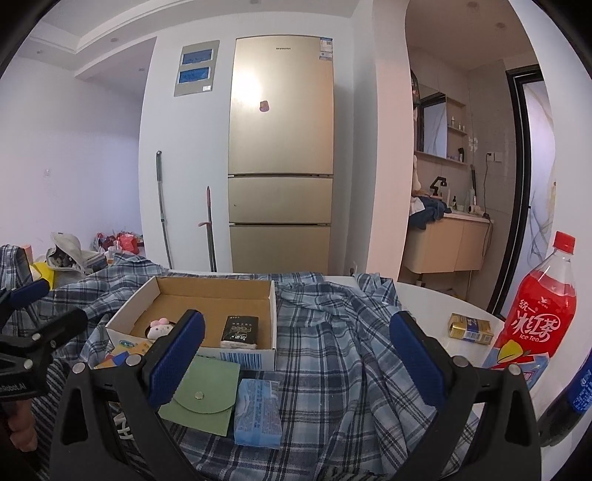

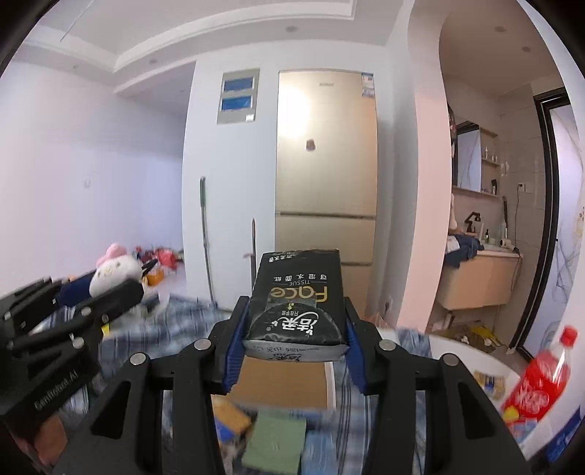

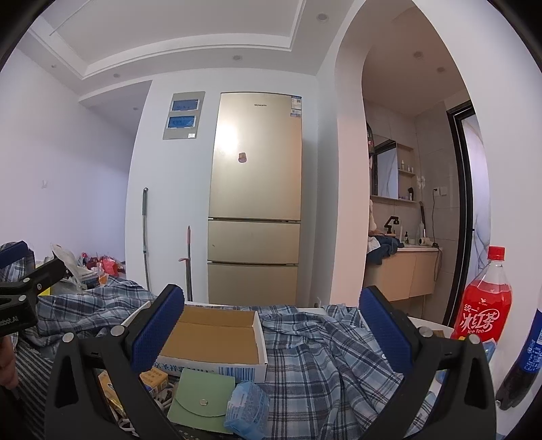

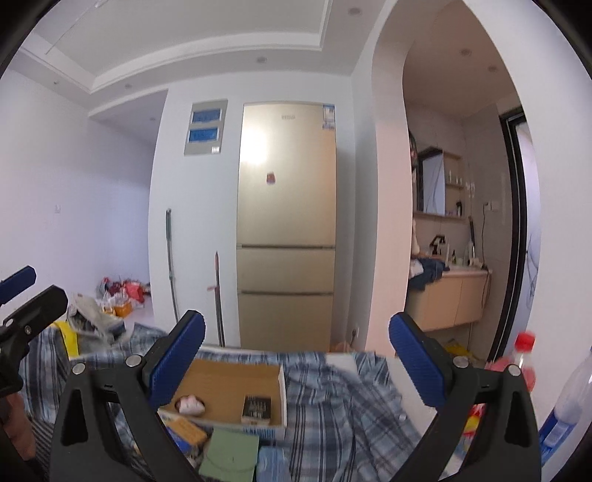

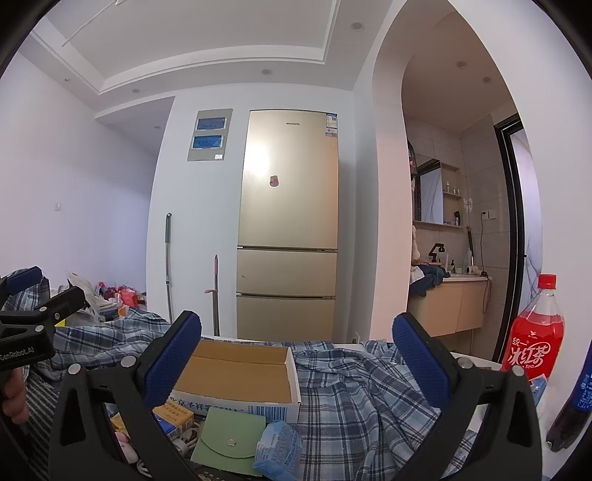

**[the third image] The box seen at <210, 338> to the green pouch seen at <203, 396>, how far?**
0.6 ft.

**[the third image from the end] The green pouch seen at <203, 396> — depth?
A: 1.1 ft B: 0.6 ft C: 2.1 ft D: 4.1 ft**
B

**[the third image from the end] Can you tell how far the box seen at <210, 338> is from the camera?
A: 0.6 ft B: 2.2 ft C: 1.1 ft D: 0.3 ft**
C

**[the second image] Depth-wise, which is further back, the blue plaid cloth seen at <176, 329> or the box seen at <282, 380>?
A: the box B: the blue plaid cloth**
B

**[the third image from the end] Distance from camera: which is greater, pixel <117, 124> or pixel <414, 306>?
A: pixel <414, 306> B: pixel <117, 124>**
B

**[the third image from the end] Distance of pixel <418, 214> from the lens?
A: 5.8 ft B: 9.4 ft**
A

